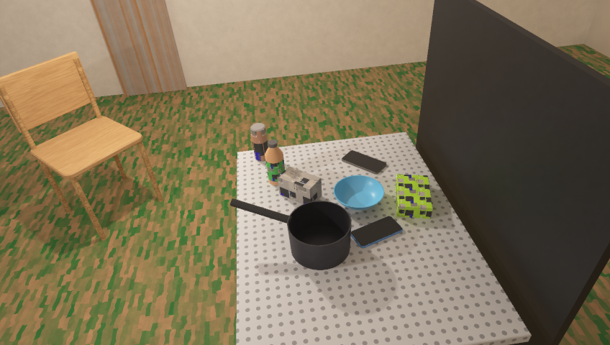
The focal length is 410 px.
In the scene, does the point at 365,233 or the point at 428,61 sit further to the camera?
the point at 428,61

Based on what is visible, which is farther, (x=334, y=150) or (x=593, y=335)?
(x=593, y=335)

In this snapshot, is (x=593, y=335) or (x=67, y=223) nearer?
(x=593, y=335)

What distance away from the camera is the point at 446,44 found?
1.260 m

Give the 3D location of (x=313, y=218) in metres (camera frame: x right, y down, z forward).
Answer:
(0.026, 0.132, 1.187)

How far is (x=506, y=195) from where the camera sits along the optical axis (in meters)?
1.032

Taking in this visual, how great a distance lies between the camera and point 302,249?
1046 millimetres

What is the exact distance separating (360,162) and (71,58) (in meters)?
1.700

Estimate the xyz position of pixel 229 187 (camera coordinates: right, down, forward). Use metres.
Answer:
(-0.465, 0.096, 2.546)

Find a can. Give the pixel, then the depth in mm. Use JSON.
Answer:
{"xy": [259, 141], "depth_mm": 1426}

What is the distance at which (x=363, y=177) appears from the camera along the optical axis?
4.324ft

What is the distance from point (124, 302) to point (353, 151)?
1.301m

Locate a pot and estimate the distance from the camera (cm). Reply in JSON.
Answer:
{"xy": [313, 231], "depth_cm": 118.8}

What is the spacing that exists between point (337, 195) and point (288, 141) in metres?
1.692

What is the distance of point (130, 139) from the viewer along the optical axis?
218.4 centimetres

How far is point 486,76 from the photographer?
3.456 feet

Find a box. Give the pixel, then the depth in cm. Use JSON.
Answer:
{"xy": [413, 196], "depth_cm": 122.3}

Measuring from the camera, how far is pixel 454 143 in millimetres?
1291

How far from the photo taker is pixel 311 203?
3.779ft

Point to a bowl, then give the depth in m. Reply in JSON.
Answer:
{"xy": [358, 192], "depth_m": 1.312}

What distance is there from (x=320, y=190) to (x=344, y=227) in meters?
0.178
